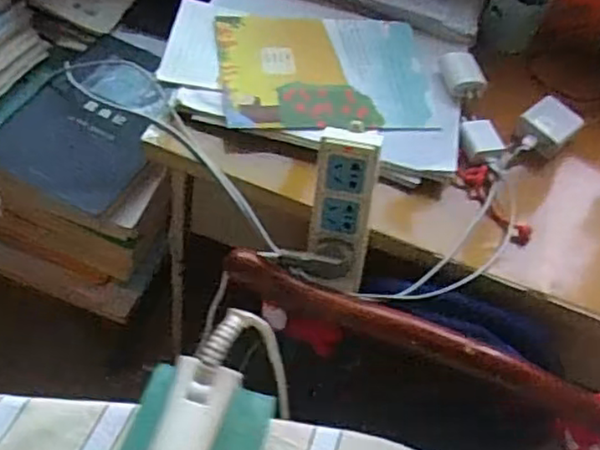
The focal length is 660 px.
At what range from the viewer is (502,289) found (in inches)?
25.31

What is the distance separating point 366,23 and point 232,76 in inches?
7.37

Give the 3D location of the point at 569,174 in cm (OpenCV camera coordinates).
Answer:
(29.8, -5.6, 73.1)

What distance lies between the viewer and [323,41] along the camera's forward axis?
0.727 meters

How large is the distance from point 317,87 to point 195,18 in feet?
0.509

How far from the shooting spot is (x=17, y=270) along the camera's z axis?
0.792 meters

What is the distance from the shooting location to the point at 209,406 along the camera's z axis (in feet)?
1.383

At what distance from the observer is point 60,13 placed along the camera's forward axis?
83.0cm

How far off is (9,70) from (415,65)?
0.480 meters

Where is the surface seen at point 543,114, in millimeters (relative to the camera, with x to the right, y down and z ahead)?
(266, -121, 723)

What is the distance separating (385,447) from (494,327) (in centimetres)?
18.3

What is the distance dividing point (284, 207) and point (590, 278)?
328 mm

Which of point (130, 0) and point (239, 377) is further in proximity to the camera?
point (130, 0)

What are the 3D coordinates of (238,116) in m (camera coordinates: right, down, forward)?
(-0.061, -0.106, 0.650)

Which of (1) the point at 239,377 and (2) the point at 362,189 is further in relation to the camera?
(2) the point at 362,189

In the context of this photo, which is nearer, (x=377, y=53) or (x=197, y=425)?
(x=197, y=425)

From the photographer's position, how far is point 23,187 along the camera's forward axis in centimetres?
72.0

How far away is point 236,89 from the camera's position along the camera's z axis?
0.660 meters

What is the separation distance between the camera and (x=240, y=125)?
0.647 m

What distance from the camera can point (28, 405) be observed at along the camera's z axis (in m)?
0.534

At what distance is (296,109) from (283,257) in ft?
0.545

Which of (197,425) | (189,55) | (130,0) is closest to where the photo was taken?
(197,425)

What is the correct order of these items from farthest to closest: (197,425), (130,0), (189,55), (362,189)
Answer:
(130,0)
(189,55)
(362,189)
(197,425)
